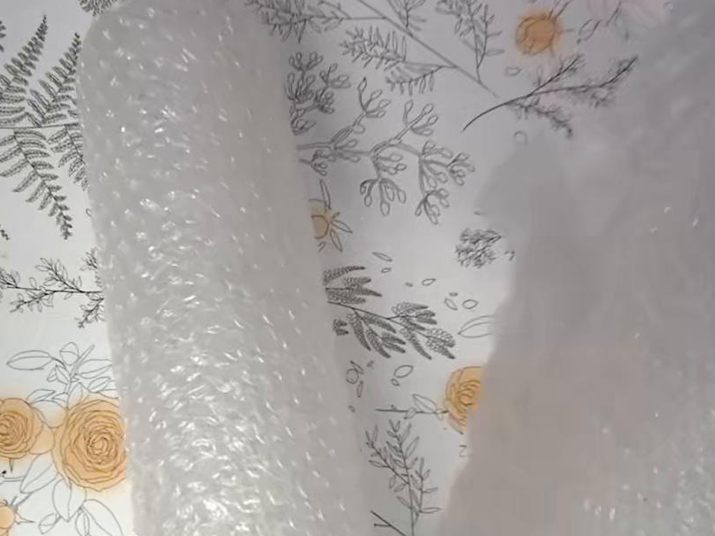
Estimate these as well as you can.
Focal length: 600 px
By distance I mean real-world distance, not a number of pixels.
Measure the point at (265, 255) to the point at (234, 477), straight line. Round it. Tell me briefly.
Answer:
The distance is about 3 inches.
Camera-to-point at (234, 477) range? Round it. Tell me briefly.
Answer:
That's 7 inches.
Who's farther from the camera here, the point at (265, 255) or the point at (342, 291)? Tell me briefly.
Answer:
That's the point at (342, 291).
Looking at this photo, what's the depth of the point at (432, 357)? Round it. Tell me briefly.
Answer:
Its depth is about 11 inches.
If I'm looking through this camera, how far away is the point at (252, 335)? Round it. Tell me briefly.
Answer:
Somewhere near 8 inches.
How far into the scene is the point at (392, 390), counting from the camera? Round it. Tell me briefly.
Answer:
11 inches, roughly.
